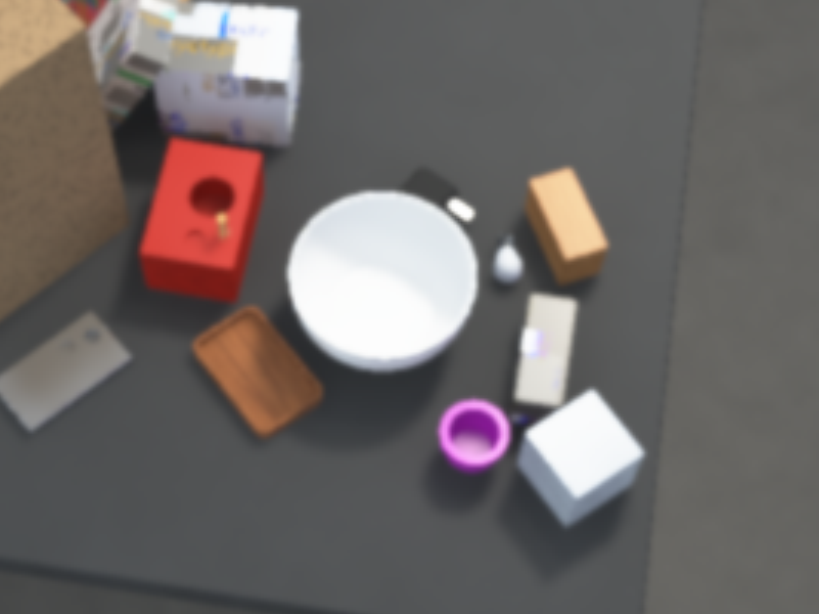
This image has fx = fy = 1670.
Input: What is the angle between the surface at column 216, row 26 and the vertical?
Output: ~90°
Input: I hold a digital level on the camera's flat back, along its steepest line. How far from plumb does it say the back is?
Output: ~62°
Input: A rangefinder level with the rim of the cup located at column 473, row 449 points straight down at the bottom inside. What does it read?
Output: ~2.7 cm
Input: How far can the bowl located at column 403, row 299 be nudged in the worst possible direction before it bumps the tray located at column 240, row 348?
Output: ~2.1 cm
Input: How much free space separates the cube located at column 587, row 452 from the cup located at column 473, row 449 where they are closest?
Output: ~1.0 cm
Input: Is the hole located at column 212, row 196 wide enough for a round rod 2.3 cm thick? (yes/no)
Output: yes
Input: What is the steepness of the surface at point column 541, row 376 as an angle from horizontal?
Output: ~0°
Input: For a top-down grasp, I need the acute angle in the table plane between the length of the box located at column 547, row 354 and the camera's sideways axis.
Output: ~81°
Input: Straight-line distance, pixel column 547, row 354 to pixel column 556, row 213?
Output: ~11.0 cm
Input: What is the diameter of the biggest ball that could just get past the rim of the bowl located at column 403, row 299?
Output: ~12.2 cm
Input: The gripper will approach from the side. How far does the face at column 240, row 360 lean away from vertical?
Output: ~90°
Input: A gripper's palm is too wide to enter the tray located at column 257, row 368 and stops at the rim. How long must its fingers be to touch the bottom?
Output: ~0.8 cm
